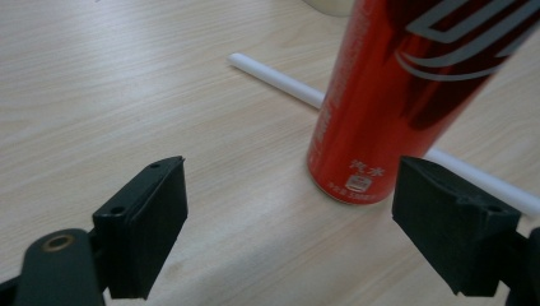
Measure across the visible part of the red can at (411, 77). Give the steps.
Actual size ≈ 5.3 cm
Edge pixels: (349, 23), (455, 116)
Size in the image = √((455 − 349)² + (116 − 23)²) = 141 px
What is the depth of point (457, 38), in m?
0.078
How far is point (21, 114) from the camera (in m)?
0.183
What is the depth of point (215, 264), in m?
0.136
